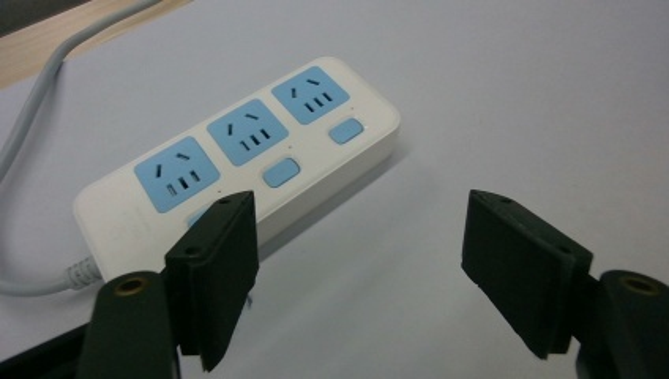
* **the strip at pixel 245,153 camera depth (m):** 0.18
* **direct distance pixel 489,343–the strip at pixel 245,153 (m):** 0.15
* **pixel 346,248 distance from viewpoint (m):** 0.19
